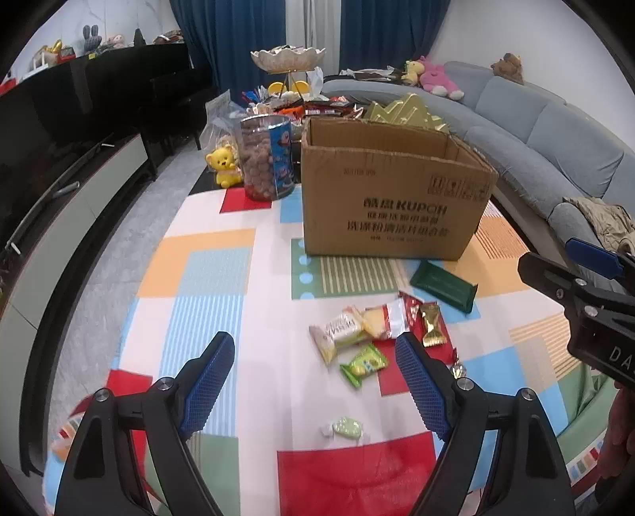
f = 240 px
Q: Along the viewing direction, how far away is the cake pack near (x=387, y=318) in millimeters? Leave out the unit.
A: 246
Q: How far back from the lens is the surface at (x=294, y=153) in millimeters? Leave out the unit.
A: 434
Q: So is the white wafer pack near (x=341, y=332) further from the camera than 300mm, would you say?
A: No
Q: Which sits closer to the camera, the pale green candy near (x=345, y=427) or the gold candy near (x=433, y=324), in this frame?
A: pale green candy
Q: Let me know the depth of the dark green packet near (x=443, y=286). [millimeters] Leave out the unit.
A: 285
